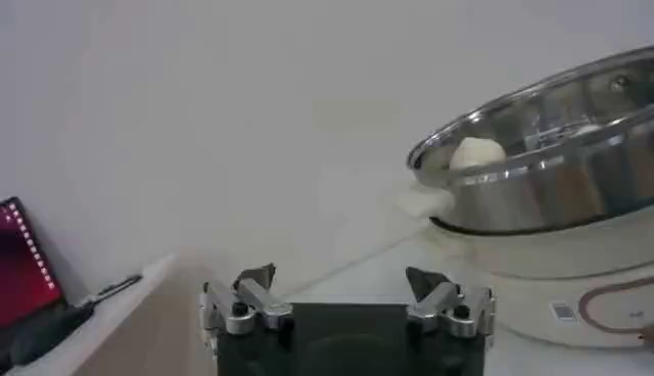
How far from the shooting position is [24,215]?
2.312 feet

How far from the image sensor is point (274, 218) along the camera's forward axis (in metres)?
0.714

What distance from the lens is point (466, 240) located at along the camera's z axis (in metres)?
0.354

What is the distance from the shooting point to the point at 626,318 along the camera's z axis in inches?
11.65

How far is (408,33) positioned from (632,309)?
54.3 centimetres

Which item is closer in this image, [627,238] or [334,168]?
[627,238]

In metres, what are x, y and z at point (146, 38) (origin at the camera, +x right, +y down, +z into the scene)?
(-0.344, -0.286, 0.643)

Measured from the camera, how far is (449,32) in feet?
2.111

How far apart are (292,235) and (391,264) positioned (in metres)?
0.214

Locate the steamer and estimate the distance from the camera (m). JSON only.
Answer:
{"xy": [552, 153], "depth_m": 0.263}

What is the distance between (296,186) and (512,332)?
0.450 m

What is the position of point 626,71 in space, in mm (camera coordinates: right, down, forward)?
(359, -139, 401)

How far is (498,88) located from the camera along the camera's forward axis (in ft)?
2.194

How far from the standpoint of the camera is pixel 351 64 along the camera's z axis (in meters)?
0.654

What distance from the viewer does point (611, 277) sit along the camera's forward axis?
0.946 feet

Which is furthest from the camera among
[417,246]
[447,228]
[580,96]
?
[417,246]

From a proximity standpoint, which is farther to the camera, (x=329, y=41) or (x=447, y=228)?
(x=329, y=41)

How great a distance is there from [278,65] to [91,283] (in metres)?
0.619
